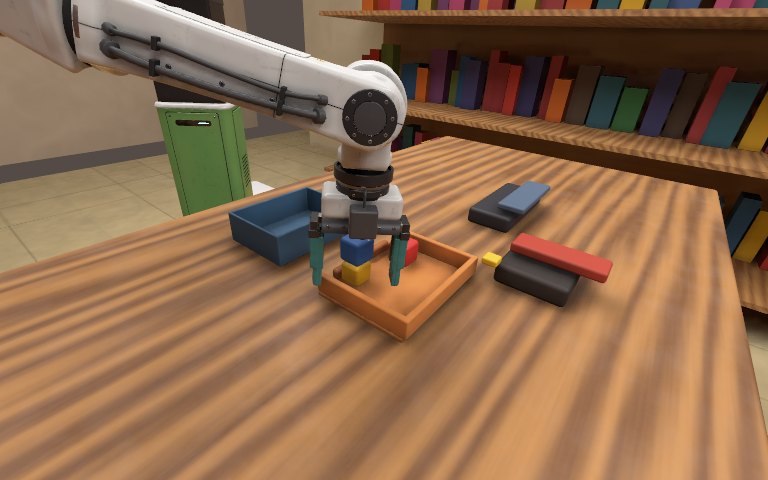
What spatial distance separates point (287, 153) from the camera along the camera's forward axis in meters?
3.90

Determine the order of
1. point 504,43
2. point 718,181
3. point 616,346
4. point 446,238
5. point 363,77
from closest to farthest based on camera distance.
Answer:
point 363,77
point 616,346
point 446,238
point 718,181
point 504,43

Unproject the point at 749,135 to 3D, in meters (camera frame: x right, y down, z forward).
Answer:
(1.707, -0.488, 1.660)

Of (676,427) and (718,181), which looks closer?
(676,427)

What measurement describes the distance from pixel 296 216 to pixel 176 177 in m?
0.54

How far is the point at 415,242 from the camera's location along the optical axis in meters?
0.57

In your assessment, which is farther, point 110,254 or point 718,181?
point 718,181

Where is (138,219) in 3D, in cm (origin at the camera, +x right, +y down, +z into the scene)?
(-163.8, -13.7, 237.0)

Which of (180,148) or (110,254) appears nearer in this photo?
(110,254)

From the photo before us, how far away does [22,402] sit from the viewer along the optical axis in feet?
1.14

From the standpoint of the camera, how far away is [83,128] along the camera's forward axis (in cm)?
350.2

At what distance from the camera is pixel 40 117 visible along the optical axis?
127.41 inches

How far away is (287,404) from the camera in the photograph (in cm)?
35.9

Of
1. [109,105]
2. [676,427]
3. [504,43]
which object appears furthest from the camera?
[109,105]

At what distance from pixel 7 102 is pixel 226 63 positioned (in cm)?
429.3

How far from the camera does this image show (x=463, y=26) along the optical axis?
251.2 centimetres

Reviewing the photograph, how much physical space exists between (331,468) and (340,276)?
0.27 meters

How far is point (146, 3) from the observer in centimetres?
25.5

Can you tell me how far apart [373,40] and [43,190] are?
2928mm

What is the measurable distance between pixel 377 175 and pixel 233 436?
291mm

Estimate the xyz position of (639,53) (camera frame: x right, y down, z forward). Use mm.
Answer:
(1433, -1046, 1993)

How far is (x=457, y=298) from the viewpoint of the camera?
52.5cm

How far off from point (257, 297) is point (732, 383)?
59.6cm
